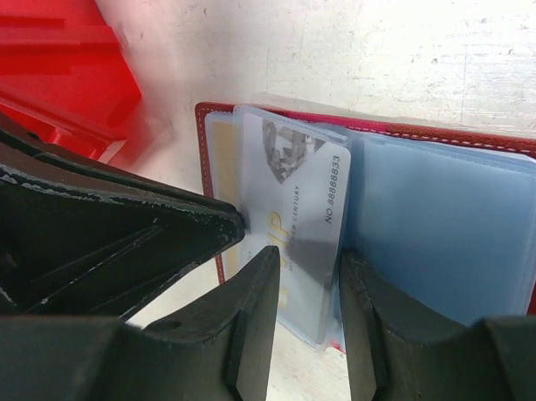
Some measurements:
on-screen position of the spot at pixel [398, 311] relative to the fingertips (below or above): Below.
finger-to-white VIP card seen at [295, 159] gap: 3.8 cm.
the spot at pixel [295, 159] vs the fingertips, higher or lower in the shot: Higher.
